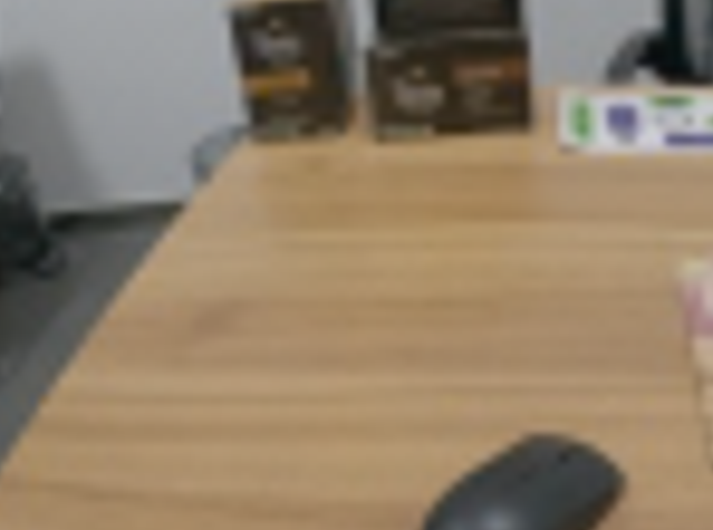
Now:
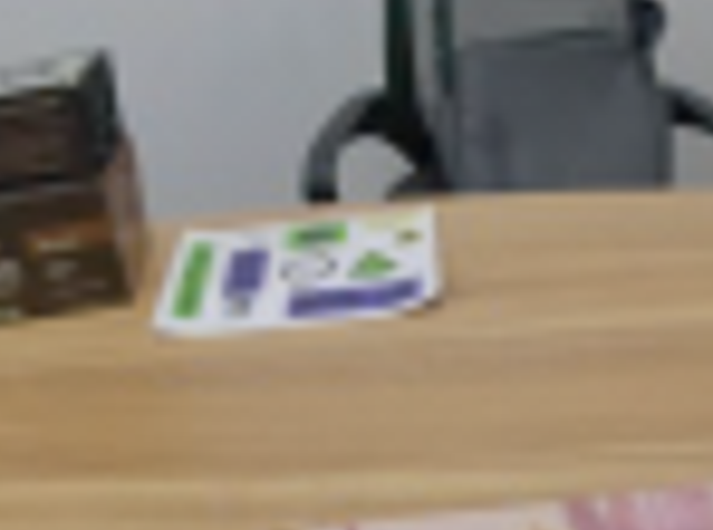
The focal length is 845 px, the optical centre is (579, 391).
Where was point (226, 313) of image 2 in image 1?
[615, 140]
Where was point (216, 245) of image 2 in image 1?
[592, 101]
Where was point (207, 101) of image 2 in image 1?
hidden
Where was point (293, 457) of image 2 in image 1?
[697, 220]
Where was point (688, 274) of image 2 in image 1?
out of view
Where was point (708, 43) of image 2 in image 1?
out of view
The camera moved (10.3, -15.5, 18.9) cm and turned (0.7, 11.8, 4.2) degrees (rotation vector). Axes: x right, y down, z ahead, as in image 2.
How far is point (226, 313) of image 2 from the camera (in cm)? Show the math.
In image 1: (615, 140)
Lens distortion: too large to triangulate
Depth ≈ 52.6 cm
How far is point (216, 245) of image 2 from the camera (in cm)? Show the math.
In image 1: (592, 101)
Lens distortion: too large to triangulate
Depth ≈ 58.7 cm
